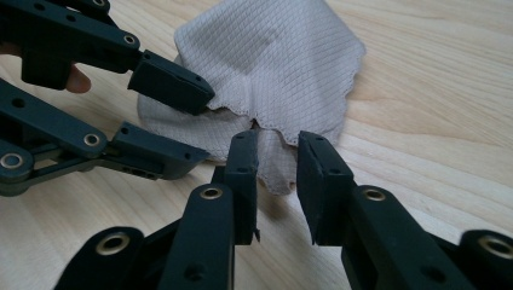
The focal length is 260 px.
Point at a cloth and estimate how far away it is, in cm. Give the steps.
Position in the image: (275, 51)
Edges: (176, 34), (342, 120)
Apparent span = √((342 − 176)² + (120 − 34)²) = 187 px
True span ≈ 10.3 cm
Distance from the camera = focal length × true span ÷ apparent span = 260 × 10.3 ÷ 187 = 14.3 cm
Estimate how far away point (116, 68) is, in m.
0.131
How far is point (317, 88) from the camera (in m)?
0.135
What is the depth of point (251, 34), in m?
0.146
